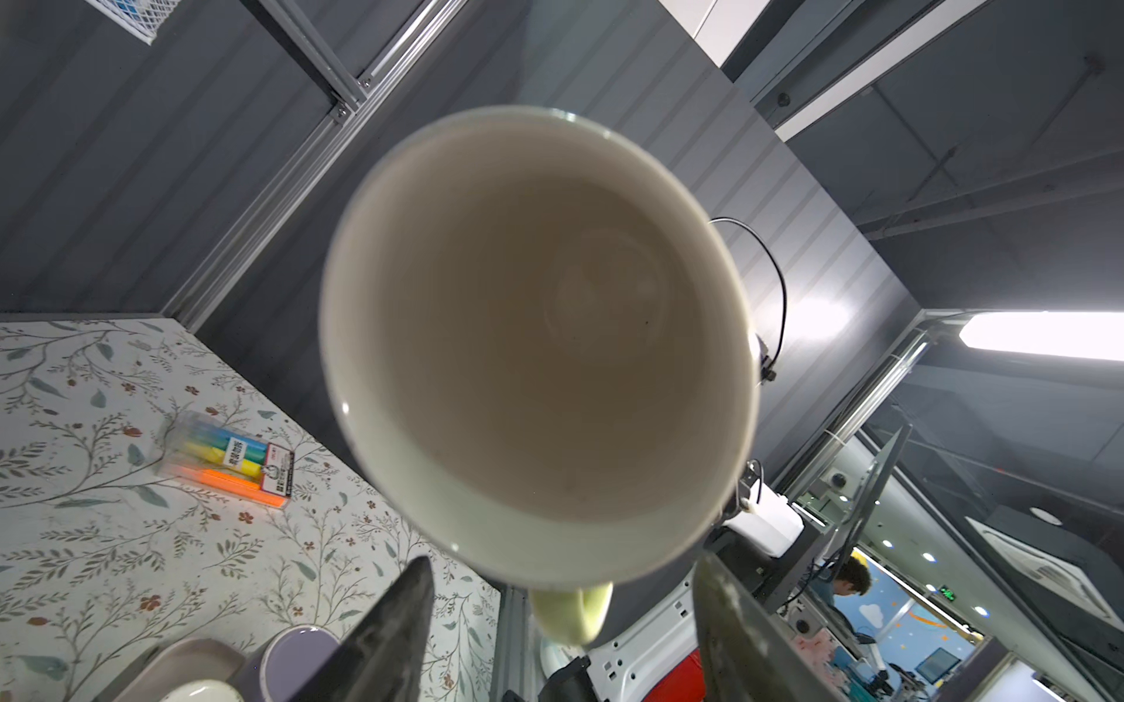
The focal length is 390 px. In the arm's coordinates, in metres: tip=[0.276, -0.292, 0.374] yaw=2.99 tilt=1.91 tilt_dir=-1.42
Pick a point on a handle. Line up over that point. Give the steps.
Handle: at (583, 620)
Spot straight below the gripper: (539, 605)
Offset right in the image ~ 0.012 m
Offset up in the image ~ 0.005 m (measured in the arm's xy plane; from this camera angle, the point appears below the landing spot)
Image right, in the arm's axes = (cos(yaw), sin(yaw)) = (cos(2.99), sin(2.99)) = (-0.989, 0.151)
Image up, in the arm's axes = (-sin(yaw), cos(yaw)) = (-0.151, -0.989)
Move = offset right * image right + offset up * image up = 0.012 * (-0.989, 0.151) + 0.005 * (-0.151, -0.989) = (-0.013, -0.003) m
New position = tip + move = (0.276, -0.292) + (-0.013, -0.003) = (0.263, -0.295) m
Distance to move = sqrt((-0.013)**2 + (-0.003)**2) = 0.013 m
Lined up already (within 0.02 m)? 0.013 < 0.02, so yes
